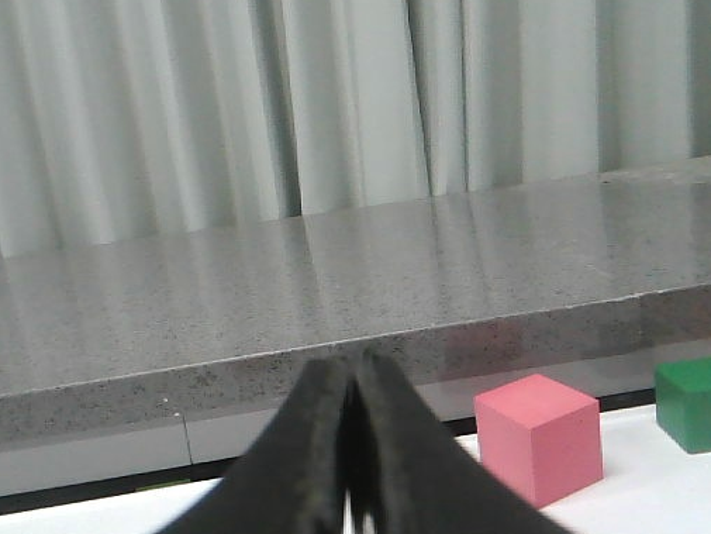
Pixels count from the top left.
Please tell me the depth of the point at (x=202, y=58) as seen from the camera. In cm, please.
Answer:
108.2 centimeters.
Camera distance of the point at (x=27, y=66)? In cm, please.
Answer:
107.3 centimeters.
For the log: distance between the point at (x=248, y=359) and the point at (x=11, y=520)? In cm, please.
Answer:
22.3 centimeters.
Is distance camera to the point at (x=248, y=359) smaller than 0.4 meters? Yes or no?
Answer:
No.
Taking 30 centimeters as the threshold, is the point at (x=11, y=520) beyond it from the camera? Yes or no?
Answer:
Yes.
